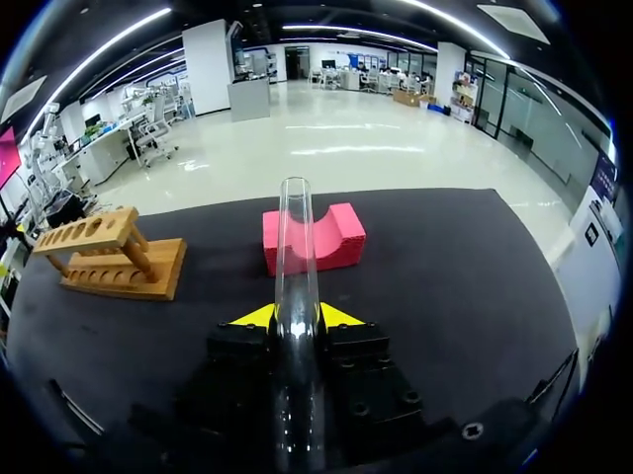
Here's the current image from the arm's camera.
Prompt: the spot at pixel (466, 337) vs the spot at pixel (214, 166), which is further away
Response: spot at pixel (214, 166)

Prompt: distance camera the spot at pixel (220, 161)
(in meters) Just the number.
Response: 2.14

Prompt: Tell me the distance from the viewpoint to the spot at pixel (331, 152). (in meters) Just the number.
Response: 2.20

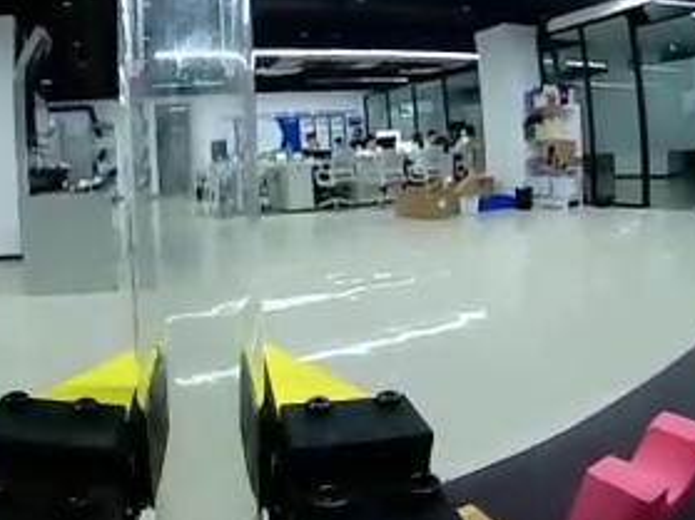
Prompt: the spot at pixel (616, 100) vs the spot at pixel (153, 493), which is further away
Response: spot at pixel (616, 100)

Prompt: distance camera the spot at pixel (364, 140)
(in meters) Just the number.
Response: 6.18

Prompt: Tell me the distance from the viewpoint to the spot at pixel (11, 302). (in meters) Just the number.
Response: 3.06

